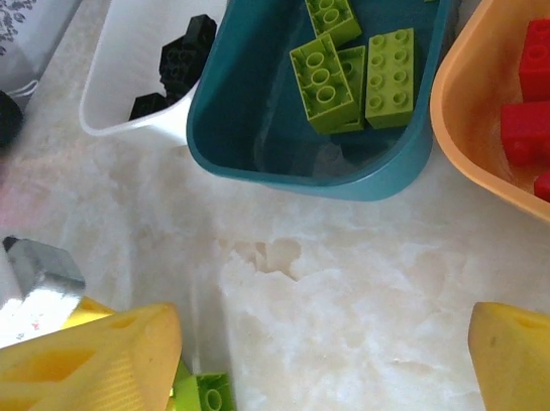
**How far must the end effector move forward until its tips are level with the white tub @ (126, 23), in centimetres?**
36.7cm

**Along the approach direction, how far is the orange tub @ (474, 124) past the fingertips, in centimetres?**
14.8cm

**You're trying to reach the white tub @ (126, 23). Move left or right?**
left

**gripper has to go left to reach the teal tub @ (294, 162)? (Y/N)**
Y

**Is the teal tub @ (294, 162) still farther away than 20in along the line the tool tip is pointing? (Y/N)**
N

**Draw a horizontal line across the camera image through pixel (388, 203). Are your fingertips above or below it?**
below

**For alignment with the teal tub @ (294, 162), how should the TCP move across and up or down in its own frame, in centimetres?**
2.1cm to the left and 4.8cm down

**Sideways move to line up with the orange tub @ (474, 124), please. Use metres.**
0.087m to the right

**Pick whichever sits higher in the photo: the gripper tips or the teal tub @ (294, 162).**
the teal tub @ (294, 162)

